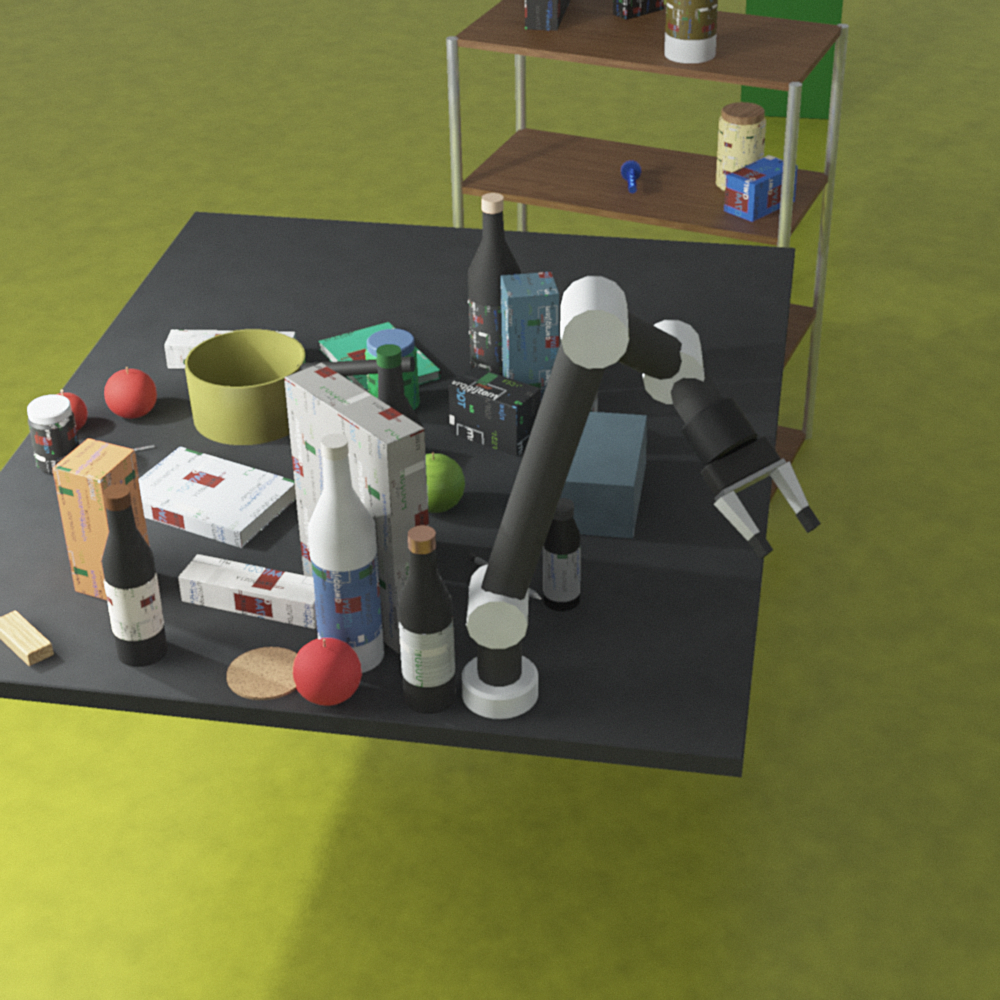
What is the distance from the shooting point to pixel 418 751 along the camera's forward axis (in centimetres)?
297.9

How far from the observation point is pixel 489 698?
204.7 cm

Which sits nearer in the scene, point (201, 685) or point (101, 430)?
point (201, 685)

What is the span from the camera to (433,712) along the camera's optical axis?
207.4 cm

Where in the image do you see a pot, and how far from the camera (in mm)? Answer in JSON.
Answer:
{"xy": [252, 367], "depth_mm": 2682}

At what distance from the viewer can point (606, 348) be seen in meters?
1.798

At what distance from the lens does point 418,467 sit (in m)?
2.050

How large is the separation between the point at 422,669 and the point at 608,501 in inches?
16.32

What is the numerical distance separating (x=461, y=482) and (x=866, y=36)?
384.9 cm

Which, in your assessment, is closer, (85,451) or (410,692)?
(410,692)

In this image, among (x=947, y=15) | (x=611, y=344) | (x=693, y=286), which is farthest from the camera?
(x=947, y=15)

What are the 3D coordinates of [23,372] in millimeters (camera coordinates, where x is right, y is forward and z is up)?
(-1065, 4055, 285)

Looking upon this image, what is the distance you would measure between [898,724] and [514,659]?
1.179 m

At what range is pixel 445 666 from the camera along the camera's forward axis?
2.046 metres

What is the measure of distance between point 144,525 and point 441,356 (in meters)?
0.662

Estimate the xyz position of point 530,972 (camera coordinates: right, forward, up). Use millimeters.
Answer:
(43, 2584, -673)

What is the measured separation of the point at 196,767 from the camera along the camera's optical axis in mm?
2957

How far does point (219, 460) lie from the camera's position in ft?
8.160
